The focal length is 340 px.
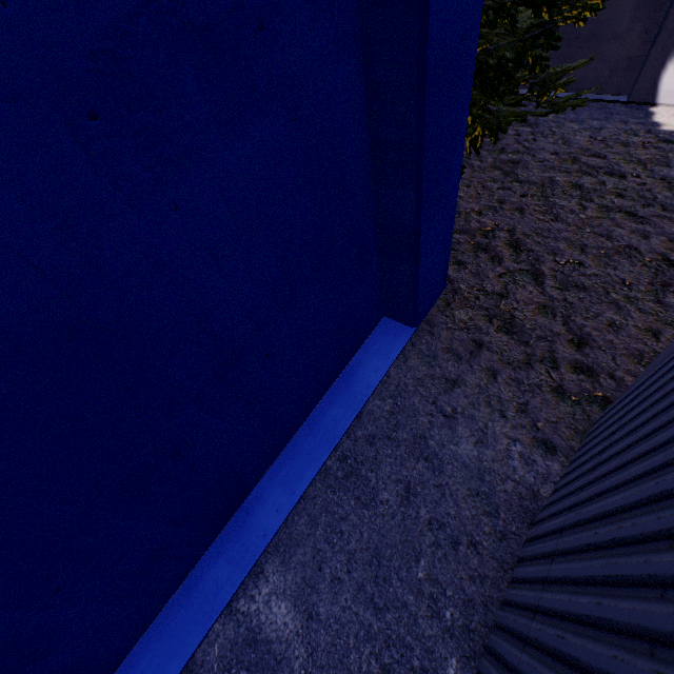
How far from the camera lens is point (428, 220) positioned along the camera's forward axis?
137 inches

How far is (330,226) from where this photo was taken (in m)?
3.00

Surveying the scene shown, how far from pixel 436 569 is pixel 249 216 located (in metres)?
3.47

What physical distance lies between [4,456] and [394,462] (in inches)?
127

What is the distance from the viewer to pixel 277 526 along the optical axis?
3566 mm

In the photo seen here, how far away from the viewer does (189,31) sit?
154 cm

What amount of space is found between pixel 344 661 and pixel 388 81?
15.5ft

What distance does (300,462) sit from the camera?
3.91 meters

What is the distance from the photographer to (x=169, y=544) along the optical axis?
2.97 meters

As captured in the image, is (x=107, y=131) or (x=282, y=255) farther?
(x=282, y=255)

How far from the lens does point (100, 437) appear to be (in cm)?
201

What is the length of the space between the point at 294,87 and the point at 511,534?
4111 millimetres

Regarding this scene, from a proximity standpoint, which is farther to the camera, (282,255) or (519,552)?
(519,552)

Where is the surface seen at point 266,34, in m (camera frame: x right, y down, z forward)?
(-0.38, -1.66, 1.84)

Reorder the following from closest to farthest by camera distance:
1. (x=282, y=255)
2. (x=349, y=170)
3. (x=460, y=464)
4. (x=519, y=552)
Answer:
(x=282, y=255) → (x=349, y=170) → (x=519, y=552) → (x=460, y=464)

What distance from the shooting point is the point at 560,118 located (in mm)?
7305

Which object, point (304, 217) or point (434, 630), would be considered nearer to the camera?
point (304, 217)

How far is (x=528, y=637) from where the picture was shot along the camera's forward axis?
209cm

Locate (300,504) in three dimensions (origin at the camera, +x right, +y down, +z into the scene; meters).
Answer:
(-0.40, 1.84, 3.69)

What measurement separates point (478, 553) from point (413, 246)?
10.1ft

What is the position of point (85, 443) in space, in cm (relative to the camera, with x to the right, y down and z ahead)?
(-145, 62, 195)

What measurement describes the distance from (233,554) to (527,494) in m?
3.06

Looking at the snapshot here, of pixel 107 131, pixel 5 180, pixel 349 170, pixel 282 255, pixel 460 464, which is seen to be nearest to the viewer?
pixel 5 180
